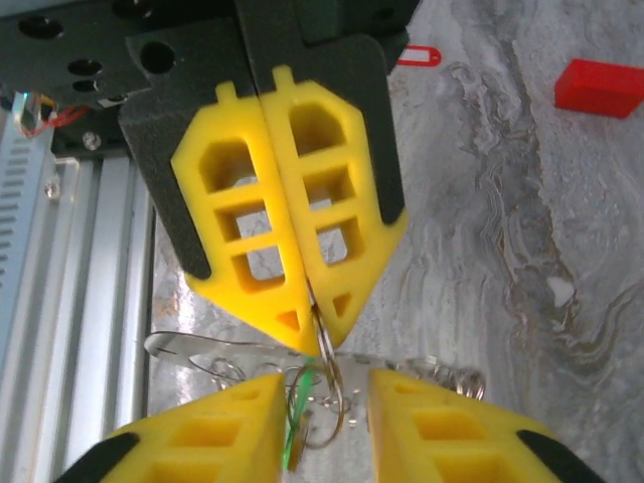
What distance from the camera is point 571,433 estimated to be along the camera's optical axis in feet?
0.800

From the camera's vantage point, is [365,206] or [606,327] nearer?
[365,206]

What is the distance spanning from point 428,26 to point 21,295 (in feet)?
1.388

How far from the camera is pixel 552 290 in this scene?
0.920 feet

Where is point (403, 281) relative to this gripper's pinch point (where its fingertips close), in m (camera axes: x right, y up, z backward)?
(0.056, 0.007, -0.191)

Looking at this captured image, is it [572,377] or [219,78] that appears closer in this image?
[219,78]

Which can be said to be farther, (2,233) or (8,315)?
(2,233)

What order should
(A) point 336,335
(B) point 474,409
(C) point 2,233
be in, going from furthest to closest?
1. (C) point 2,233
2. (A) point 336,335
3. (B) point 474,409

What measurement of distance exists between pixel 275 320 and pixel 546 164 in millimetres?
314

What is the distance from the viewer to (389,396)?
76 mm

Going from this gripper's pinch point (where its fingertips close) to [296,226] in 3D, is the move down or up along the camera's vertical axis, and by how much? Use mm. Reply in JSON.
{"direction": "up", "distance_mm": 39}

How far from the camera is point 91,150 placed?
1.057 ft

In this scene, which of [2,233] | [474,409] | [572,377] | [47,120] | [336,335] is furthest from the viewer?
[47,120]

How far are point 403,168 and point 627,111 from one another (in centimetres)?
19.9

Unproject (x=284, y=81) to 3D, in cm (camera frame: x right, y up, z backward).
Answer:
(-0.8, 3.1, -7.6)

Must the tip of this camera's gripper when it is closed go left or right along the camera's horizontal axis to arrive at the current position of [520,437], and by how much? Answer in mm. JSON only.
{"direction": "right", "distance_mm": 30}

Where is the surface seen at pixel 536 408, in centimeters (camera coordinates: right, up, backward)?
(13.7, -10.7, -25.0)

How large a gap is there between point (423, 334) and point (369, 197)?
0.672 feet

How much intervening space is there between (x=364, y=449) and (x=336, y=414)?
0.026 meters

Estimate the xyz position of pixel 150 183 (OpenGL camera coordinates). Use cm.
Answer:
(-3.4, 1.2, -7.8)

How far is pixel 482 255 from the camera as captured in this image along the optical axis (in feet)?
0.956

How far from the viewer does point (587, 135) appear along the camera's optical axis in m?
0.334

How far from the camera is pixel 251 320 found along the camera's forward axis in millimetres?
89

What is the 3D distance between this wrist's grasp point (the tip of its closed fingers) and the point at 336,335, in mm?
13

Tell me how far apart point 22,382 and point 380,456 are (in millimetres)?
281

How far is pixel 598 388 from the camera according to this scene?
25.4 centimetres

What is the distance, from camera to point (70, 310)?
0.910 ft
